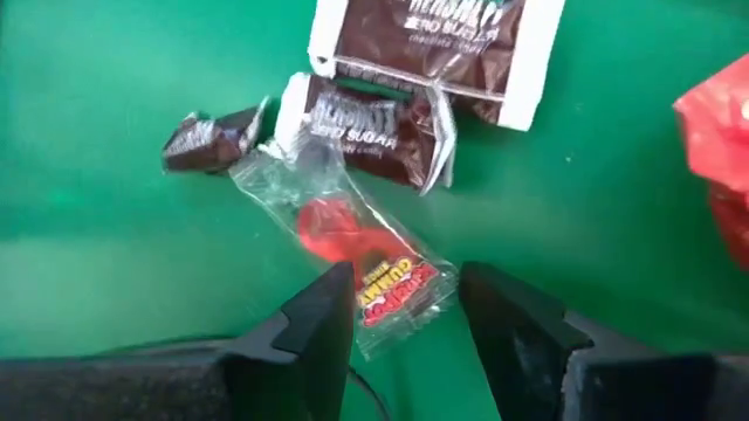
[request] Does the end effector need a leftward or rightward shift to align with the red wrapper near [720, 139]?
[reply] Right
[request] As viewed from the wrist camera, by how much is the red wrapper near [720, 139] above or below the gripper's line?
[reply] Up 1.7 inches
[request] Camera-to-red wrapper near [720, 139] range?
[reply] Around 2.6 inches
